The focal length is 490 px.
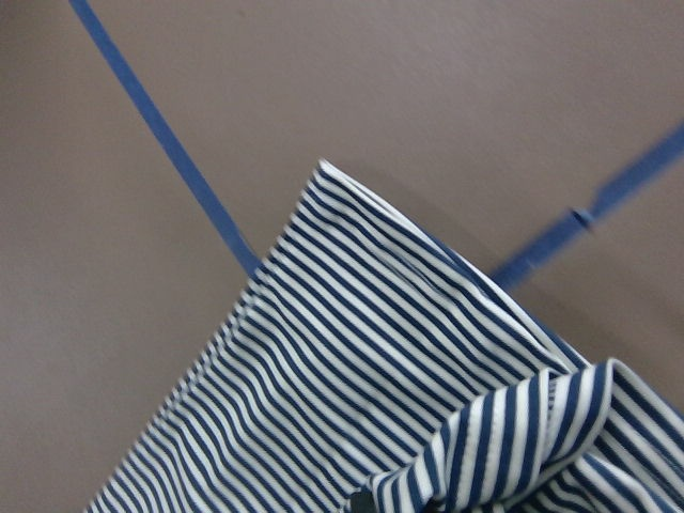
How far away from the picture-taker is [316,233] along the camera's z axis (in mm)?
234

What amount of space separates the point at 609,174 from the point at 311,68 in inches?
5.83

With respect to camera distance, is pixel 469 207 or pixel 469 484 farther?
pixel 469 207

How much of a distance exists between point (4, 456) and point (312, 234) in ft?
0.75

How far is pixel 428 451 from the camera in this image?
17.9 cm

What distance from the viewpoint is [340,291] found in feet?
0.74

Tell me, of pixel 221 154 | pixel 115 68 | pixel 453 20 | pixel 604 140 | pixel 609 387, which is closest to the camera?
pixel 609 387

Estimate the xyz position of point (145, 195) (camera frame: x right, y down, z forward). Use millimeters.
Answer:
(-110, -33, 274)

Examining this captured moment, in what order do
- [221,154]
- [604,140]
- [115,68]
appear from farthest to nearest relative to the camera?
[115,68] → [221,154] → [604,140]

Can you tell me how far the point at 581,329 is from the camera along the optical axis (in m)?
0.19

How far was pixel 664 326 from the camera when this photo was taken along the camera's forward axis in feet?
0.61

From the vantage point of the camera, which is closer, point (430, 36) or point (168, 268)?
point (430, 36)

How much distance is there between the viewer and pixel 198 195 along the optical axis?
0.865 feet

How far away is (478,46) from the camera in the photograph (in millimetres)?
224

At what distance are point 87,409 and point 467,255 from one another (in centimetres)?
22.0

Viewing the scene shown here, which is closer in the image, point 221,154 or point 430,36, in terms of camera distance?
point 430,36

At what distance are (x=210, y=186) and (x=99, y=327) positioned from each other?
10.1cm

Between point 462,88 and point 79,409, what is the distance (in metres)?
0.26

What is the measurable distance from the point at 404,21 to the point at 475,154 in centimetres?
7.7

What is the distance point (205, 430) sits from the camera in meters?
0.25

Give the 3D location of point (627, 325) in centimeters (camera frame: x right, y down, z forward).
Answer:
(10.9, 2.7, 18.9)

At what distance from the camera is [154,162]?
0.28m

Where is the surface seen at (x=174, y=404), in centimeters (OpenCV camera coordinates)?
(-8.6, 7.7, 25.3)
